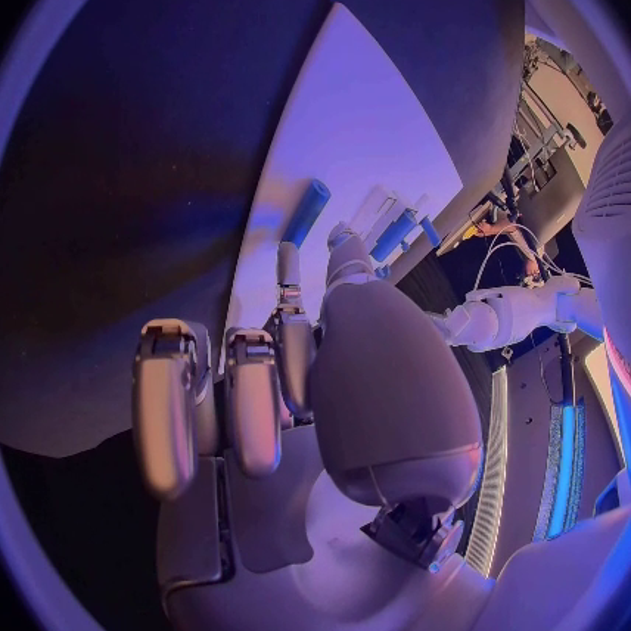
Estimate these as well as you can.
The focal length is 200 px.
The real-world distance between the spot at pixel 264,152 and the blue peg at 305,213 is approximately 3.9 centimetres.
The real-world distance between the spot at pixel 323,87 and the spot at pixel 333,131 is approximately 2.4 centimetres.
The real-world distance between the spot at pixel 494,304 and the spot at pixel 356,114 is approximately 43.5 centimetres.
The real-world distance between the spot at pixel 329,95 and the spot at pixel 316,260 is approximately 13.8 centimetres.
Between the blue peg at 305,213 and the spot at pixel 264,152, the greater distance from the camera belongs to the blue peg at 305,213.
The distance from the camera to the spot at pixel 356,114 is 8.6 centimetres.
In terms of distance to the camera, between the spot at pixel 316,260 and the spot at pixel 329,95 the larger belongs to the spot at pixel 316,260.
